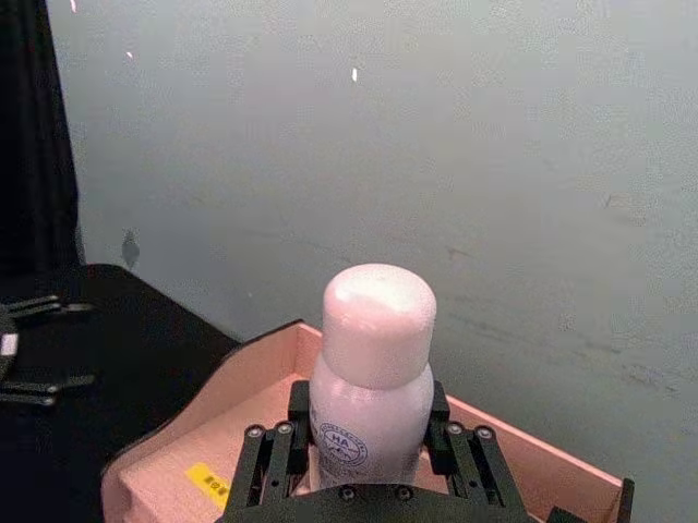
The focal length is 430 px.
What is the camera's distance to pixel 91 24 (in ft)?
2.297

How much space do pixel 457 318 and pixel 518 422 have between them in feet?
0.342

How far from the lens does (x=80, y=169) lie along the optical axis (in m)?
0.856

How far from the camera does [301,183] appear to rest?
1.582 ft

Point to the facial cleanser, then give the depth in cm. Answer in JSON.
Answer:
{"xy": [371, 361], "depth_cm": 11.7}

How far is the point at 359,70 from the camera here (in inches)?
15.81

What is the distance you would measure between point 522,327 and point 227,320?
0.429m

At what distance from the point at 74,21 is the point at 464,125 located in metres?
0.746

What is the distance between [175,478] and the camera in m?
0.289

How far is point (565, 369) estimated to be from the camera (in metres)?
0.342

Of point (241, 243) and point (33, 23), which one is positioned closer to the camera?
point (241, 243)

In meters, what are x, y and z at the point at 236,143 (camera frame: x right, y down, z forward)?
(-0.138, -0.149, 0.538)

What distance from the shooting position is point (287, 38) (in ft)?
1.469

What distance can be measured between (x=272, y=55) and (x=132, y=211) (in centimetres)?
43.4

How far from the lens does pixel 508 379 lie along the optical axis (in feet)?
1.229

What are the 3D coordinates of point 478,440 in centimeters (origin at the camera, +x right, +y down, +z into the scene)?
(4.1, 5.6, 13.4)

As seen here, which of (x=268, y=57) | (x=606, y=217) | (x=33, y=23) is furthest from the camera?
(x=33, y=23)

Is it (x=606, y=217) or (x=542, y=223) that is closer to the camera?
(x=606, y=217)
